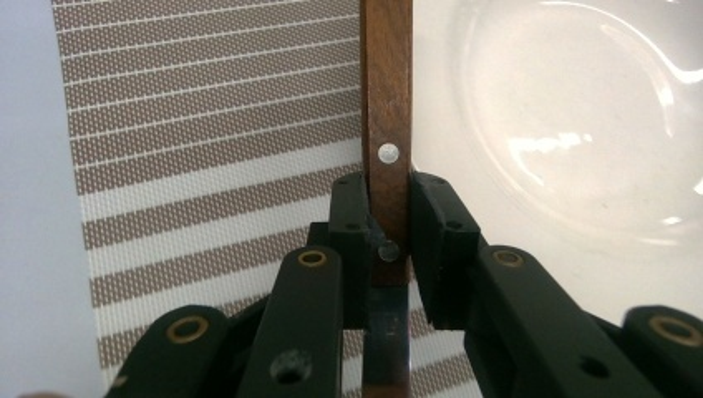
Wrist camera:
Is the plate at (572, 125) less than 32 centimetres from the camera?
Yes
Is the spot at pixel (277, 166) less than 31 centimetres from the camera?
Yes
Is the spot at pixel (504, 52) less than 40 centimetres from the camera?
Yes
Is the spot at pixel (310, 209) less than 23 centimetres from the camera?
Yes
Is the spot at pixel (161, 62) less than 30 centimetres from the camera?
Yes
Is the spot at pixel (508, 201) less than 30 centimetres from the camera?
Yes
